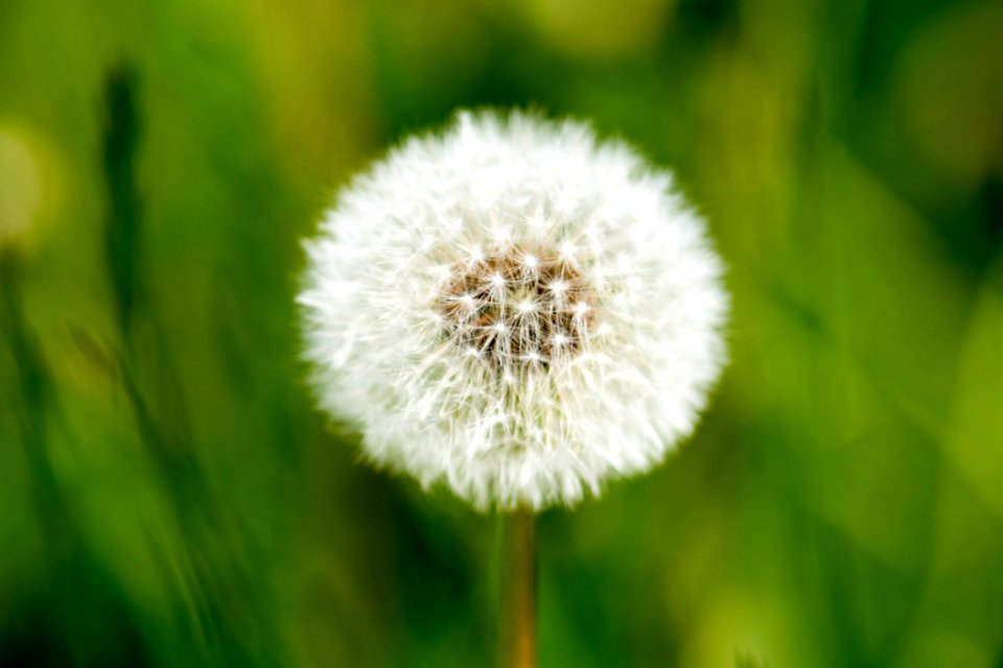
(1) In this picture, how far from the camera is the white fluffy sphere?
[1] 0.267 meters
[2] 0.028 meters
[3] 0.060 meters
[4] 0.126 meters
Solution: [4]
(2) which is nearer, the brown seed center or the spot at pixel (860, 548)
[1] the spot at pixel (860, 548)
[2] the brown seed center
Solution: [2]
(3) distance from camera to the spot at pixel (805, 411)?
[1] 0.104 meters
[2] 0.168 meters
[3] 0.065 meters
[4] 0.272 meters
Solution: [2]
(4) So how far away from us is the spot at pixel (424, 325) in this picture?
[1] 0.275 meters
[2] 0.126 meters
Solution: [2]
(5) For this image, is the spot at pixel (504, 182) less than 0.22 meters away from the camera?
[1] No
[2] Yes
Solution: [2]
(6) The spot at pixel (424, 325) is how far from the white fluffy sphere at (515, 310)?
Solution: 0.010 meters
